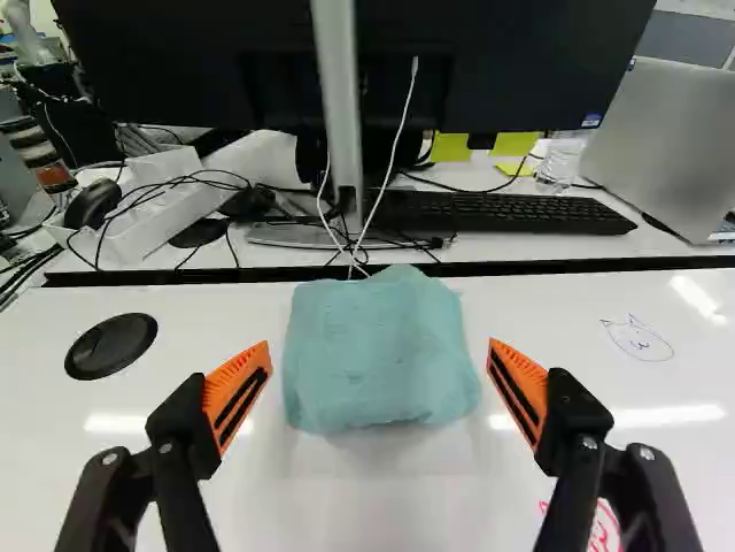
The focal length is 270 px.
Query: Give me the range from the camera to the red line drawing located at (605, 533). Report lengths in inches.
Result: around 7.3 inches
Query: Tell me the distance from the camera to the surface at (144, 383). Report lengths in inches.
Result: around 10.5 inches
Query: As seen in the photo, which lies farther from the camera: the surface at (474, 487) or the surface at (486, 125)?
Result: the surface at (486, 125)
Query: Using depth, how far is the surface at (395, 77) from the surface at (202, 116)? Report lengths in inches.
Result: around 11.0 inches
Query: What's the camera's distance to the surface at (395, 77)? Report lengths in inches.
Result: around 14.2 inches
Query: What distance is the surface at (603, 78) from the camera at? Report lengths in inches.
Result: around 15.1 inches
Query: How far back from the lens is the surface at (170, 101)? Report lengths in inches.
Result: around 14.6 inches
